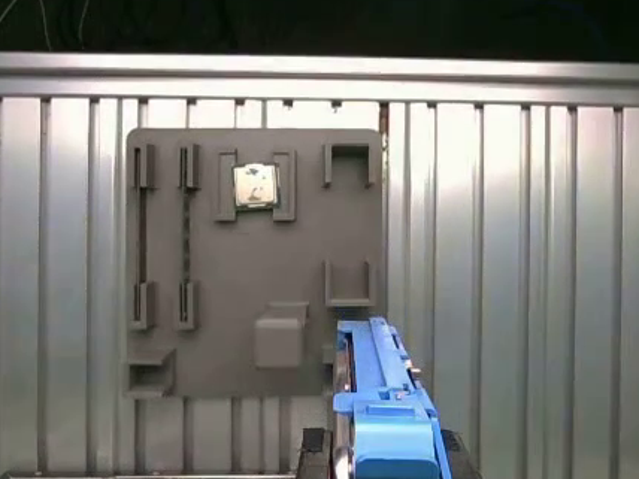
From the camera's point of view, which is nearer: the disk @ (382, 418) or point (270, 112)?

the disk @ (382, 418)

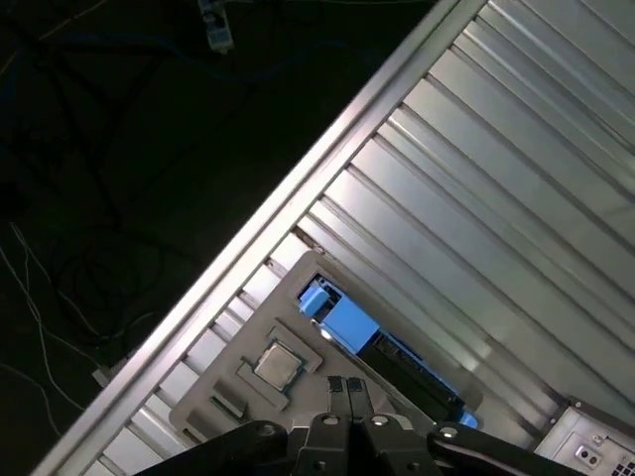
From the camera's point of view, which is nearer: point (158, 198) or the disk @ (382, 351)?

the disk @ (382, 351)

